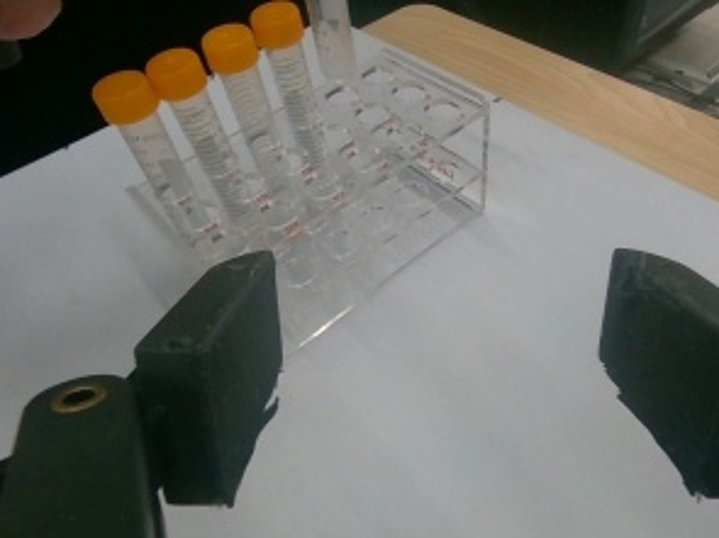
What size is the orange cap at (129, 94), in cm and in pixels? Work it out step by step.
Actual span ≈ 2.0 cm
Edges: (101, 109), (149, 85)
Apparent span = sqrt((149 - 101)^2 + (109 - 85)^2) = 54 px
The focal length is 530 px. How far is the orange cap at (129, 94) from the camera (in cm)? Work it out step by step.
Distance = focal length * actual span / apparent span = 530 * 2.0 / 54 = 19.6 cm
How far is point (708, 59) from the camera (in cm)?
159.5
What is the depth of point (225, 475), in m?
0.074
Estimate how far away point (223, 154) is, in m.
0.239
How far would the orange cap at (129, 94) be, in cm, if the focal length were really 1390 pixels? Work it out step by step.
Distance = focal length * actual span / apparent span = 1390 * 2.0 / 54 = 51.5 cm
